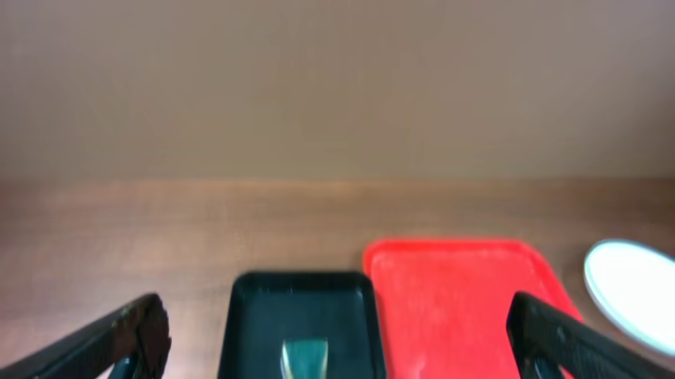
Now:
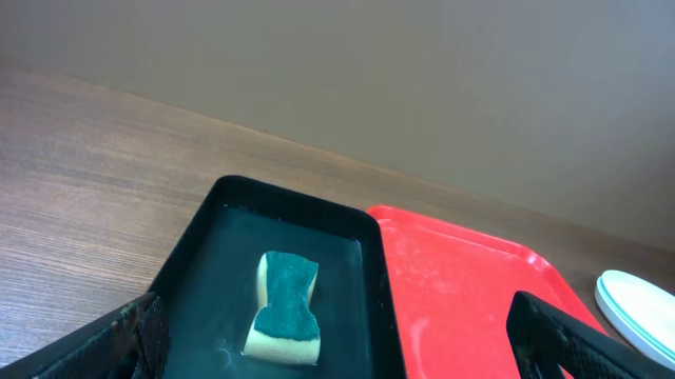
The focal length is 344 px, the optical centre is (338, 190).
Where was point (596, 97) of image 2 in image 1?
[580, 68]
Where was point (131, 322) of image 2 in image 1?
on the gripper
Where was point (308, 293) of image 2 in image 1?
[321, 376]
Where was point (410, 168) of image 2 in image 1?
[404, 173]
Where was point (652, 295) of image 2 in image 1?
[644, 258]
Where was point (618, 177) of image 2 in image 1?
[618, 129]
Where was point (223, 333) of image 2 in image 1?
out of view
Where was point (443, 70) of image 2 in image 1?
[413, 88]
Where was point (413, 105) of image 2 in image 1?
[392, 124]
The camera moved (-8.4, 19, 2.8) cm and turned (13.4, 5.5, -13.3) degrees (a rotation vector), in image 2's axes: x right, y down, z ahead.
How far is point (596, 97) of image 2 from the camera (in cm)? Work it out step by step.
Same point in image 1: (580, 68)
Lens distortion: small
With the camera's turn undone = (580, 68) rotated by (-13.4, -5.5, 13.3) degrees = (537, 206)
Parallax in y = 206 - 97 = 109 px
Pixels from centre = 206 - 190 = 16 px
Depth = (focal length * move down - pixels from centre * move ahead) / parallax = (344 * 19 - 16 * 2.8) / 109 = (6536 - 44.8) / 109 = 6491.2 / 109 = 59.6 cm
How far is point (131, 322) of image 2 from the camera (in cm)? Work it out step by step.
Same point in image 1: it moves with the camera, so can't triangulate
Estimated depth: about 8.0 cm
